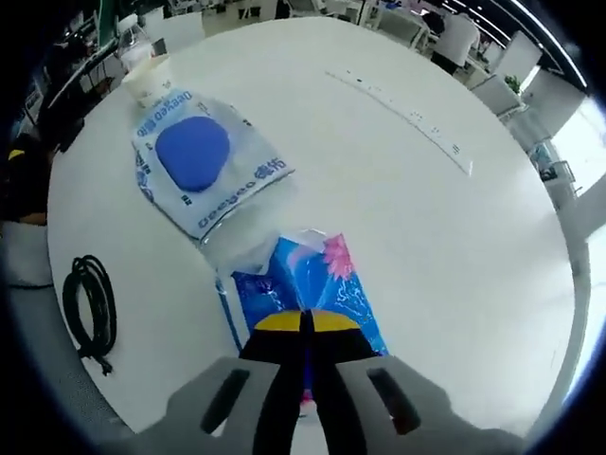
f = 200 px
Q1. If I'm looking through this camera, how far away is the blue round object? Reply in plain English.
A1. Maybe 6.6 inches.

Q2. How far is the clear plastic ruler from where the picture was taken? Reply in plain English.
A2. Somewhere near 10.0 inches.

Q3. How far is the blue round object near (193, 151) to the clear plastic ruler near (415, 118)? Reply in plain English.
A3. Just about 12.4 inches.

